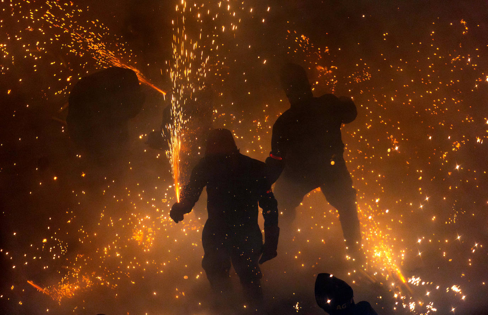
If you stretched a string from the protective jacket at (232,190) straight to the blurred figure at (313,152), how long would it be? Measure in meters. Just the number. 0.71
Tell me if the protective jacket at (232,190) is wider than 0.79 m. no
How long is the blurred figure at (313,152) physically? Measure in meters. Just the number. 1.64
Would you mind estimating how wide the blurred figure at (313,152) is? Measure in meters. Just the number. 0.63
